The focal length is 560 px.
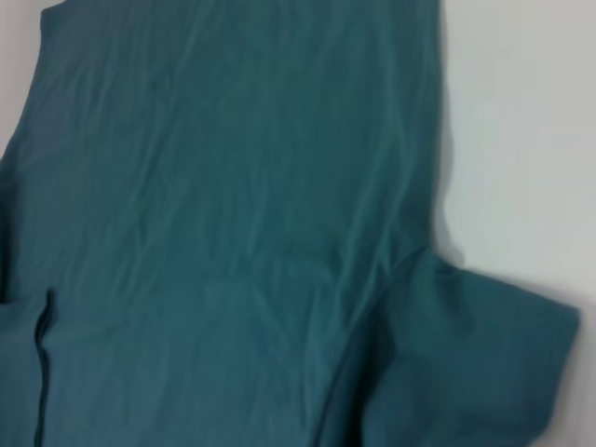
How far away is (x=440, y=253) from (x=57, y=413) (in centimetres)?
31.6

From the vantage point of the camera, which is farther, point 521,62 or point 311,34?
point 311,34

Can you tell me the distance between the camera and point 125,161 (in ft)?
1.612

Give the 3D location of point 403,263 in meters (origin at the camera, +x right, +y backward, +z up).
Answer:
(0.050, -0.284, -0.019)

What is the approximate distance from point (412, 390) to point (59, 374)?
300 millimetres

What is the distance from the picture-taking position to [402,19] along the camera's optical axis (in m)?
0.349

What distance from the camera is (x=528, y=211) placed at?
0.258 metres

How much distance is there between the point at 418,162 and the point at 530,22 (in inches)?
3.55

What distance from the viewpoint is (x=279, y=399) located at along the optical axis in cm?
30.3

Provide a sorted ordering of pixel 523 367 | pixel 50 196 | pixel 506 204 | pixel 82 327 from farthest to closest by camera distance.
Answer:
pixel 50 196, pixel 82 327, pixel 506 204, pixel 523 367

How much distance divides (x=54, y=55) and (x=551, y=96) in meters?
0.599

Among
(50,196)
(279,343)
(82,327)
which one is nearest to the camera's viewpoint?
(279,343)

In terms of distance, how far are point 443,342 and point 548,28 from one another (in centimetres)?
16.5

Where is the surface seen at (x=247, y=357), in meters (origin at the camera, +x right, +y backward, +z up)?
(-0.033, -0.328, -0.077)

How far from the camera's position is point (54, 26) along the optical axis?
2.339 ft

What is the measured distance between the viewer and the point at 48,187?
56.3 centimetres

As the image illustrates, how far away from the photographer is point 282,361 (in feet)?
1.017

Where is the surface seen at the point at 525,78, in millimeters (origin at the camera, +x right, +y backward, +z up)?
(110, -283, 73)

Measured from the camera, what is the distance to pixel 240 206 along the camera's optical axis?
0.378 meters

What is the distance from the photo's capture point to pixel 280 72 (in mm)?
404

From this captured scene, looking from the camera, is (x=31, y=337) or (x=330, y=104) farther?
(x=31, y=337)

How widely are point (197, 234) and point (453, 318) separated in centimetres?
20.1

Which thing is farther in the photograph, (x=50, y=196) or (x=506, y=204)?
(x=50, y=196)
